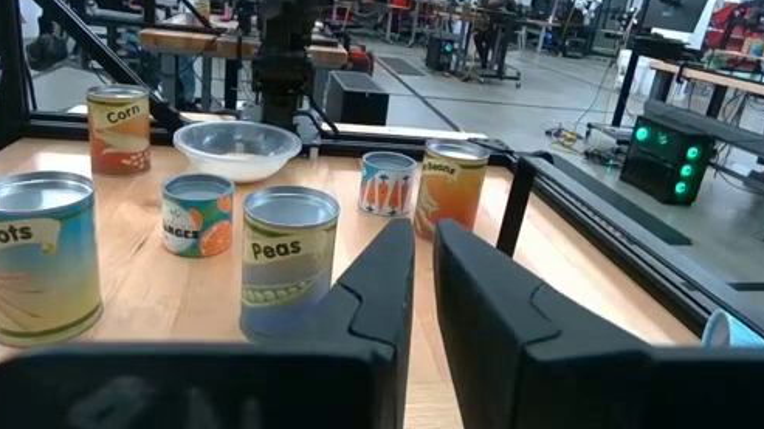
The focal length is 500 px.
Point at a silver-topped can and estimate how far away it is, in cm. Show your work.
Location: (386, 168)
Edge pixels: (385, 216), (390, 153)
Apparent size = sqrt((390 - 385)^2 + (216 - 153)^2) = 63 px
Actual size ≈ 7.8 cm
Depth = focal length * actual size / apparent size = 500 * 7.8 / 63 = 61.9 cm
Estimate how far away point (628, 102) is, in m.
4.322
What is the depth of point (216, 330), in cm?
36.3
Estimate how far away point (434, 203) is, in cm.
53.1
